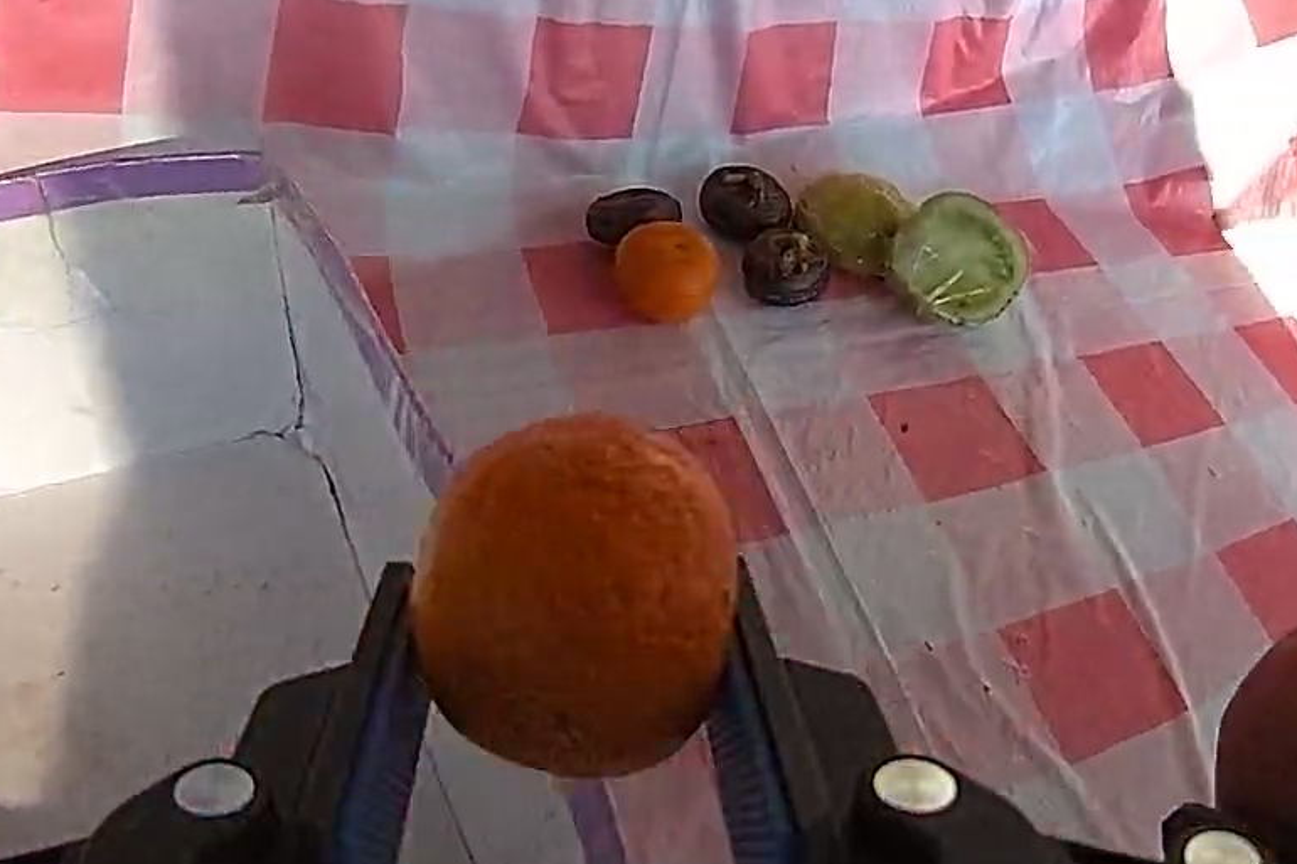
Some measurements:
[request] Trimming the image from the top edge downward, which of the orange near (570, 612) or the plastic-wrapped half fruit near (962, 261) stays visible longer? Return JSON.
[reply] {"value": "the orange"}
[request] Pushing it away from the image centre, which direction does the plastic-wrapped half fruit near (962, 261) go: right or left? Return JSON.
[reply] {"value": "right"}
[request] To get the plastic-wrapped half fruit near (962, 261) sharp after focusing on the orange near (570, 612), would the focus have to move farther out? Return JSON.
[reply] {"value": "yes"}
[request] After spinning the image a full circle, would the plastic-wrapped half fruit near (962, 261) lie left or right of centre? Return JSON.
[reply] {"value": "right"}
